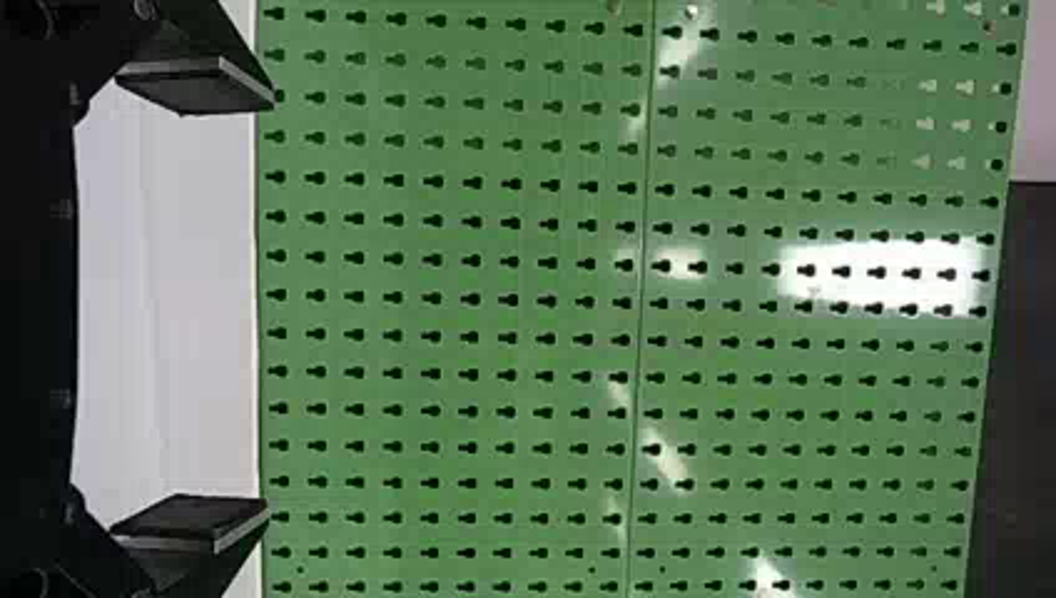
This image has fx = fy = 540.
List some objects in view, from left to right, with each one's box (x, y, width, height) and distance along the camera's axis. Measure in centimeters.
- white panel: [75, 87, 184, 436]; 56.6 cm
- green metal pegboard: [259, 0, 767, 598]; 70.6 cm

